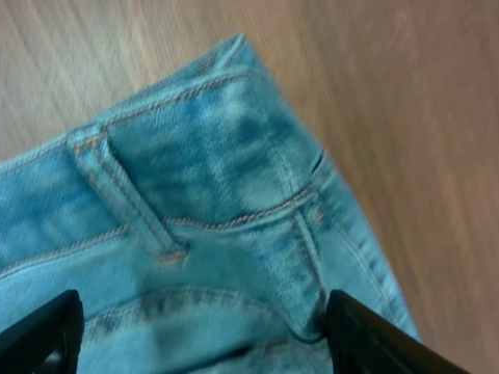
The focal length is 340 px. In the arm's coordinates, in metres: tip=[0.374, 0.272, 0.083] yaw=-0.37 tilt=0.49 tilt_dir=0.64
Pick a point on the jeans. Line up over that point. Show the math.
Jeans: pixel (180, 212)
Going straight down, the gripper lands at: (160, 241)
Error right in the picture ≈ 0.011 m
Error up in the picture ≈ 0.016 m
Picture right, in the arm's axes = (cos(yaw), sin(yaw)) = (cos(-0.37), sin(-0.37)) = (0.932, -0.362)
Picture up, in the arm's axes = (-sin(yaw), cos(yaw)) = (0.362, 0.932)
Move = error right × picture right + error up × picture up = 0.011 × (0.932, -0.362) + 0.016 × (0.362, 0.932) = (0.016, 0.011) m
Target = tip + move = (0.374, 0.272) + (0.016, 0.011) = (0.390, 0.283) m
Distance to move = √(0.016² + 0.011²) = 0.019 m
Lined up before the move (within 0.02 m)? 0.019 < 0.02, so yes
